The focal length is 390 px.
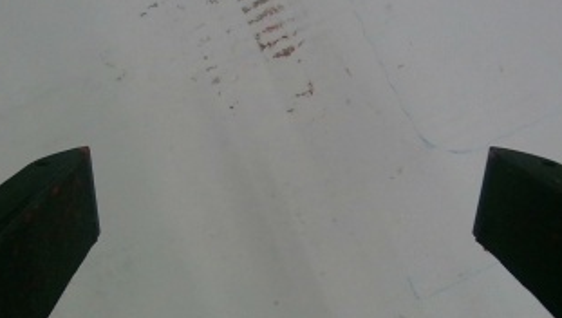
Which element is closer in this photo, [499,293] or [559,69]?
[499,293]

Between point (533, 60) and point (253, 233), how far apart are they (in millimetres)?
243

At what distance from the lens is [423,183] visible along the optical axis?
280mm

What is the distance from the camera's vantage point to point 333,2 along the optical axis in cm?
29.6

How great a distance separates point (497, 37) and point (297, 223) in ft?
0.678

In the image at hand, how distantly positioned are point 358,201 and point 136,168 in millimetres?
153

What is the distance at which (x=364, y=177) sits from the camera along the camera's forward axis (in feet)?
0.908

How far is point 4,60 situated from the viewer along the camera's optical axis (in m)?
0.264

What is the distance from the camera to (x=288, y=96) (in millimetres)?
281

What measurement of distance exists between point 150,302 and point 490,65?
0.292m

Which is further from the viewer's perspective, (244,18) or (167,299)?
(244,18)

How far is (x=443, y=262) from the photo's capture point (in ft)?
0.894

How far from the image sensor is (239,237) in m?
0.262

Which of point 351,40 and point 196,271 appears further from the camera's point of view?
point 351,40

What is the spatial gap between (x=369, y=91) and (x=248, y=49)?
0.304 ft

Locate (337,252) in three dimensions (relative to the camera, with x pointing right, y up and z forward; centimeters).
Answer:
(3.6, -6.1, 26.7)

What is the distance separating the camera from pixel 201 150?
26.9 cm

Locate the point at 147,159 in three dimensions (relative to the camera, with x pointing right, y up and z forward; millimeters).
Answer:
(-92, -1, 264)

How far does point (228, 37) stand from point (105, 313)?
0.206 m

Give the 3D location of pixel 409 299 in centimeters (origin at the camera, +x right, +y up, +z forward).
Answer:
(8.2, -9.0, 26.7)

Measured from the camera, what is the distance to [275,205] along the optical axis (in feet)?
0.879
